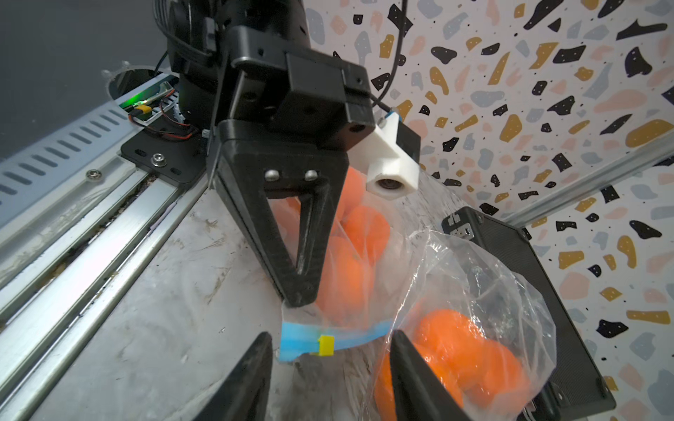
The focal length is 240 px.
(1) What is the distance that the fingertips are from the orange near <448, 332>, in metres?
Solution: 0.19
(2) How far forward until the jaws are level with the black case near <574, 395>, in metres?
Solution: 0.12
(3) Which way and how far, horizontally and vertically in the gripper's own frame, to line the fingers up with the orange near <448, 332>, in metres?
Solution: right: 0.11 / down: 0.12
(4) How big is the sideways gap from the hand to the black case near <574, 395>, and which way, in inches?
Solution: right: 13
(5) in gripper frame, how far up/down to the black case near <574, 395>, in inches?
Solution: down: 10
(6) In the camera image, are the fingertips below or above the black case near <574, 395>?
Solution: above
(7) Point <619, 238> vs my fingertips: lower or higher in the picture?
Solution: higher
